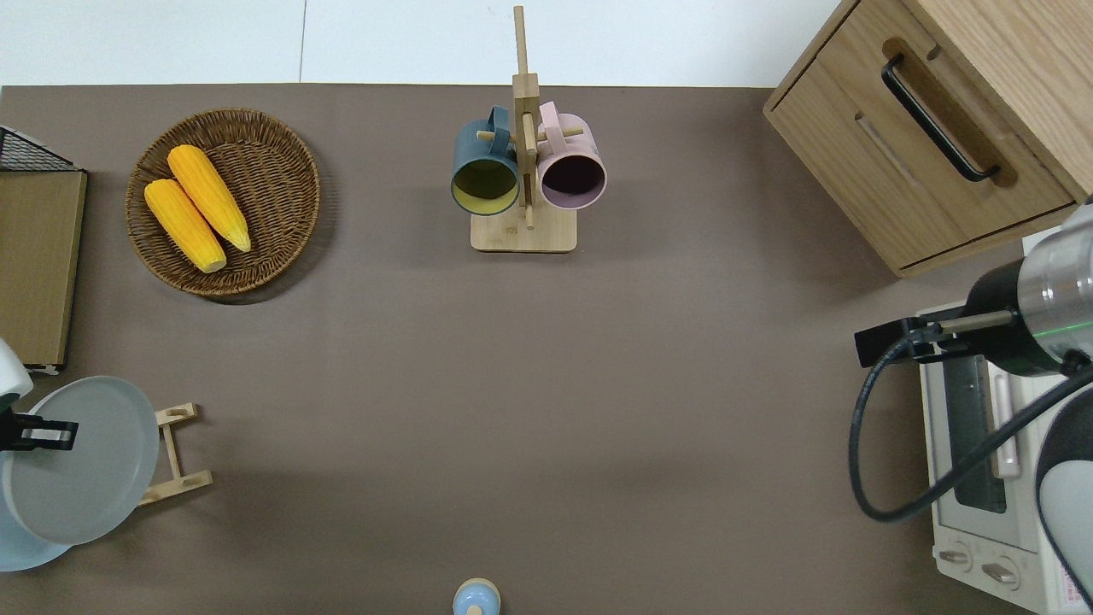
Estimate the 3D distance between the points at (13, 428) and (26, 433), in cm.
1.9
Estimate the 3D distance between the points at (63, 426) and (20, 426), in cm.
3.4
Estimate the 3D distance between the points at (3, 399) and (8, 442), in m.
0.085
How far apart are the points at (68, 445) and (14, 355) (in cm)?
12.6
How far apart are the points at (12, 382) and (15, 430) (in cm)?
9.5
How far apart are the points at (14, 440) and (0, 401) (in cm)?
8.6
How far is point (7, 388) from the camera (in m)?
0.459
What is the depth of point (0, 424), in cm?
50.5
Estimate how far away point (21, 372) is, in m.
0.469
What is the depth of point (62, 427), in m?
0.556
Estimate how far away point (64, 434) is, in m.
0.555
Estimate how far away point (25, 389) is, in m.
0.472
